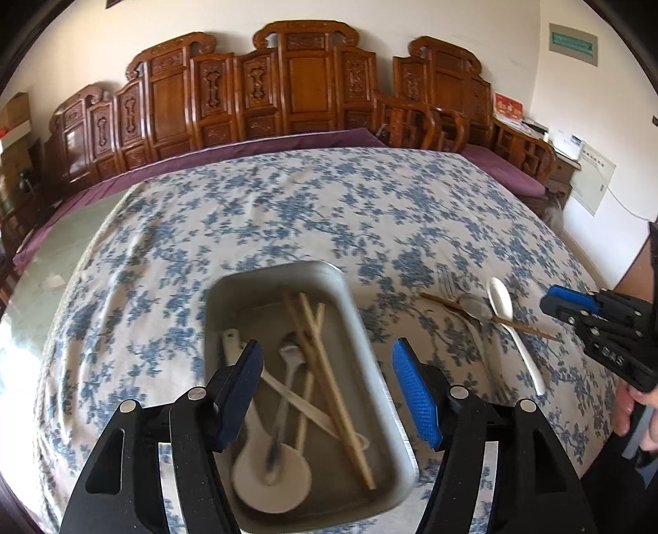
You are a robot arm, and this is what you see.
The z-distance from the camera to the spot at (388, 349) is twenty-three centimetres.
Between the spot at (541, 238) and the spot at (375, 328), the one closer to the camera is the spot at (375, 328).
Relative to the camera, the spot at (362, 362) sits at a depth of twenty centimetres.
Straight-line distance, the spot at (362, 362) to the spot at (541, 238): forty-seven centimetres.
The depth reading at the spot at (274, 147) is ninety-three centimetres.
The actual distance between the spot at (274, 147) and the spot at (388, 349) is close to ninety-seven centimetres.
